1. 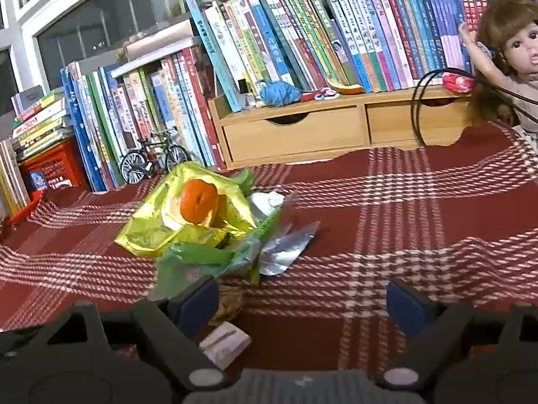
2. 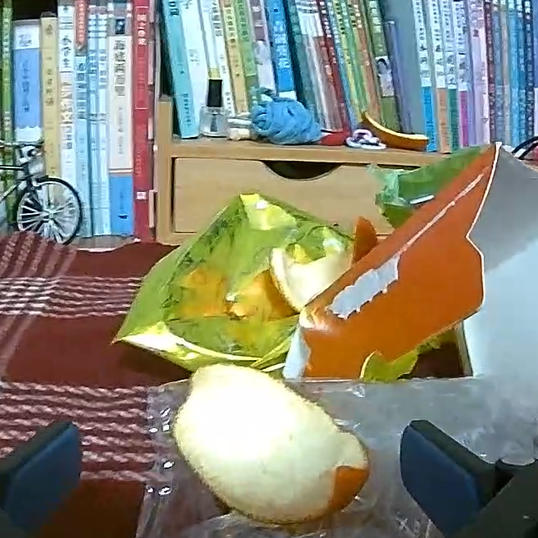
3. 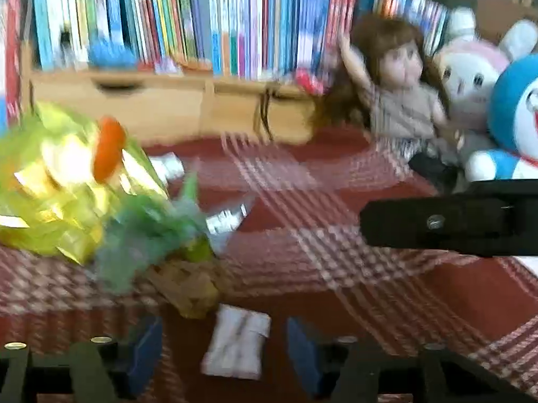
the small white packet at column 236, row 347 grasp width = 3 cm
